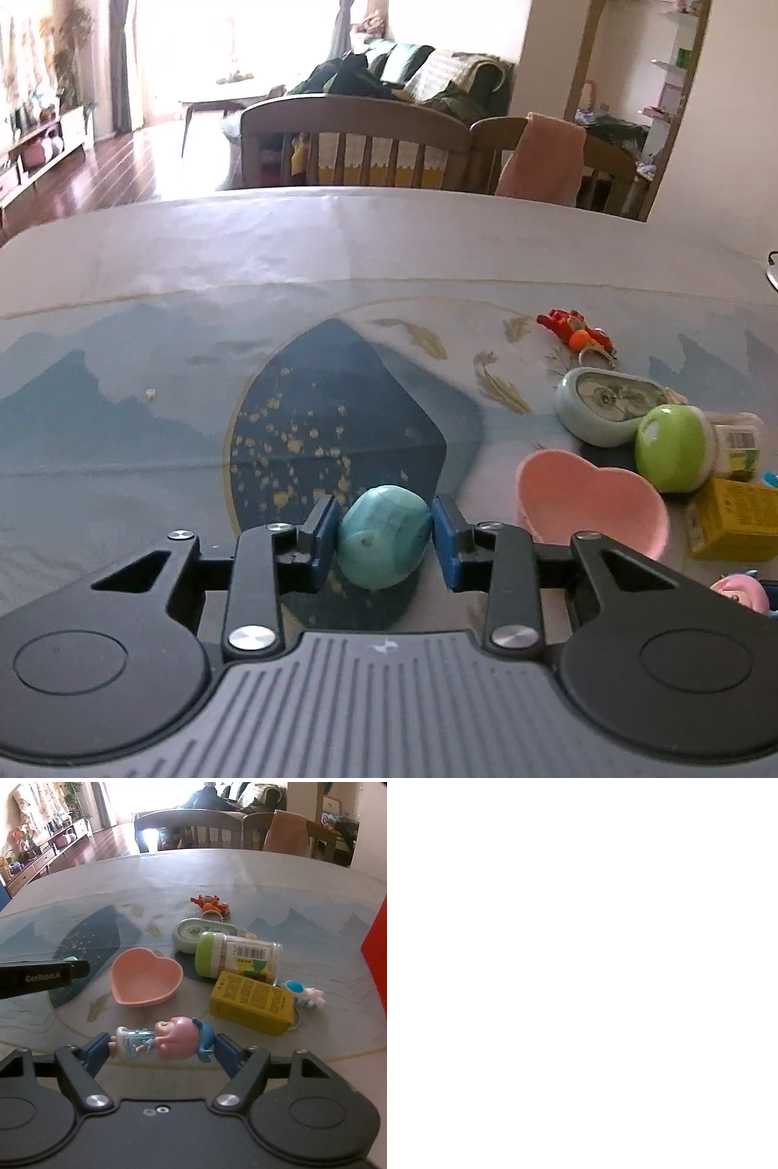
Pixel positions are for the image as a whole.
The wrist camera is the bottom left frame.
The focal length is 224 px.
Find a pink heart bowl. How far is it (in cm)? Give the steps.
Location: (146, 978)
Opposite edges: (110, 977), (182, 977)
Apparent size = 182 - 110 = 72 px
Real size ~ 7.0 cm
Depth = focal length * real size / apparent size = 224 * 7.0 / 72 = 21.8 cm
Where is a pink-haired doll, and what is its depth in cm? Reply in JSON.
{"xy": [165, 1042], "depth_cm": 12.3}
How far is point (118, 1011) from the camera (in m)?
0.215
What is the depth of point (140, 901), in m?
0.325
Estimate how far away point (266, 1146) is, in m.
0.038
